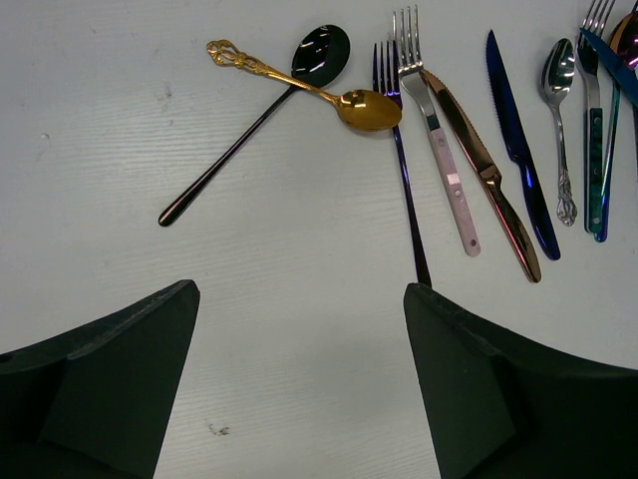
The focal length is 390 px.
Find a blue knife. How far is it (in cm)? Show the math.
Position in the image: (512, 132)
Endpoints: (486, 45), (551, 259)
Size in pixels = √((551 - 486)² + (259 - 45)²) = 224 px
Physical size ≈ 20.2 cm
Distance from the camera = focal length · physical size / size in pixels = 390 · 20.2 / 224 = 35.2 cm
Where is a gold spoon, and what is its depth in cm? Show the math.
Position in the image: (364, 110)
Endpoints: (212, 56), (398, 122)
Size in pixels = √((398 - 212)² + (122 - 56)²) = 197 px
Physical size ≈ 15.7 cm
Distance from the camera = focal length · physical size / size in pixels = 390 · 15.7 / 197 = 31.1 cm
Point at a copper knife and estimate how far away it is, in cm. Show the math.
Position in the image: (477, 154)
Endpoints: (435, 76), (541, 276)
Size in pixels = √((541 - 435)² + (276 - 76)²) = 226 px
Physical size ≈ 20.4 cm
Distance from the camera = focal length · physical size / size in pixels = 390 · 20.4 / 226 = 35.2 cm
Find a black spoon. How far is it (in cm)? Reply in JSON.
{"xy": [322, 54], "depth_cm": 30.2}
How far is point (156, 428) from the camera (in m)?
0.11
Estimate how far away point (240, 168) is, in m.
0.31
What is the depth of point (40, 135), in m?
0.29
